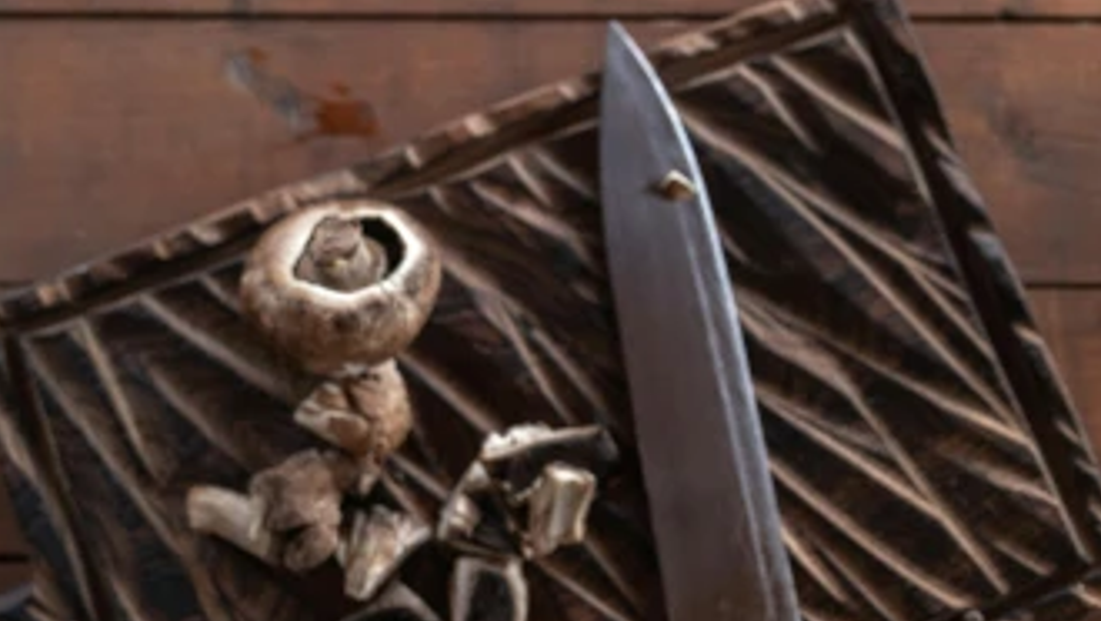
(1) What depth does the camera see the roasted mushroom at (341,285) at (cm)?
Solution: about 95 cm
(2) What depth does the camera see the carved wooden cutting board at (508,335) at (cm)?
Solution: about 99 cm
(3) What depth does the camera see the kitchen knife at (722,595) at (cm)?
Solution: about 95 cm
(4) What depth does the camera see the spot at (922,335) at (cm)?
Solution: about 99 cm
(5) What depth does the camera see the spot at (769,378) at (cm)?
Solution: about 99 cm
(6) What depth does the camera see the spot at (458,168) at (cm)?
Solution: about 100 cm
